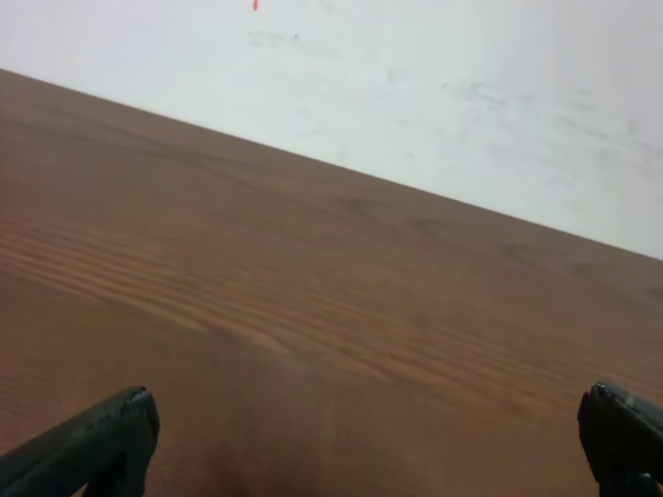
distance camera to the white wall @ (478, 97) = 53 cm
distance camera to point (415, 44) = 51 cm
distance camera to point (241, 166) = 55 cm
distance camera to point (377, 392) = 31 cm
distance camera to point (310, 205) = 51 cm
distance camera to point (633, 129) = 51 cm
